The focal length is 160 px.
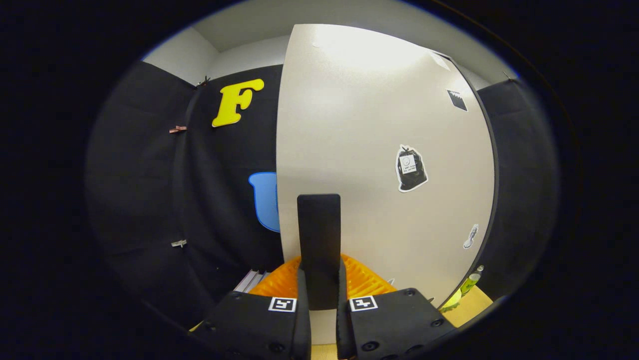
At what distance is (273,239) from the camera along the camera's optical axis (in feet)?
2.093

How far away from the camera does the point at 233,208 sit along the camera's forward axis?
62.5cm

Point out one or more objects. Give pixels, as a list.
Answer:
- handle (319,239)
- door (369,124)

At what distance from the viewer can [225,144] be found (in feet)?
2.054

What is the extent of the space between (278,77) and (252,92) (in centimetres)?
16.1

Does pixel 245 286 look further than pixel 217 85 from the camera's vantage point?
No

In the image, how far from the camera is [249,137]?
63.4 centimetres

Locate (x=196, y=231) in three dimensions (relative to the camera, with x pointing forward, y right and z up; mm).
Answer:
(589, -616, -249)

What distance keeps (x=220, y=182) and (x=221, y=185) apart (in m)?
0.017

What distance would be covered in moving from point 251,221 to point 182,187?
16.62 inches

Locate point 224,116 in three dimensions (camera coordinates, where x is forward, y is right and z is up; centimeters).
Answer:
(62.1, -48.5, 39.0)

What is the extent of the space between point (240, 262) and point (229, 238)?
14.8 centimetres

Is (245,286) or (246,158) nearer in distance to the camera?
(245,286)

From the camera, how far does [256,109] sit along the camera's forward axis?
0.633 meters

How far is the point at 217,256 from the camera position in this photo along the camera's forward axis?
23.74 inches

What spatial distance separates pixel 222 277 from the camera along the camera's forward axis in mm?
601

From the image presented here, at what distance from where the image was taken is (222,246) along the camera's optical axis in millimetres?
611

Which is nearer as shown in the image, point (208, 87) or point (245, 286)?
point (245, 286)
